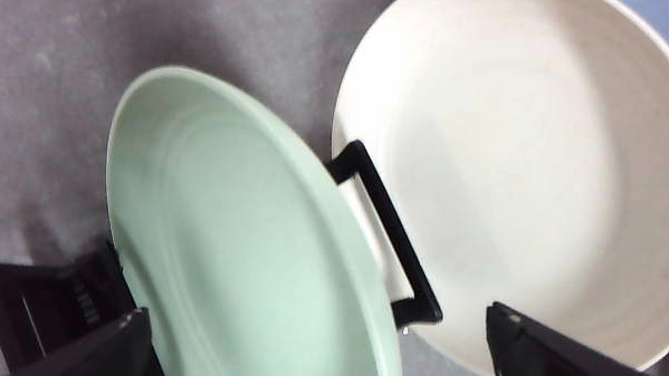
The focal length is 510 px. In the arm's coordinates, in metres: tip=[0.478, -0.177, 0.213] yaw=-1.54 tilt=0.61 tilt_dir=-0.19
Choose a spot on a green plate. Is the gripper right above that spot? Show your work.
Green plate: pixel (246, 298)
Spot straight below the gripper: (288, 329)
Error right in the image ≈ -0.019 m
Error up in the image ≈ 0.015 m
Image right, in the arm's axes = (cos(yaw), sin(yaw)) = (cos(-1.54), sin(-1.54)) = (0.031, -1.000)
Image up, in the arm's axes = (-sin(yaw), cos(yaw)) = (1.000, 0.031)
Move = error right · image right + error up · image up = -0.019 · (0.031, -1.000) + 0.015 · (1.000, 0.031) = (0.014, 0.019) m
New position = tip + move = (0.478, -0.177) + (0.014, 0.019) = (0.492, -0.158) m
Length of the move = √(0.014² + 0.019²) = 0.024 m
Lined up (within 0.02 m)? 0.024 ≥ 0.02, so no
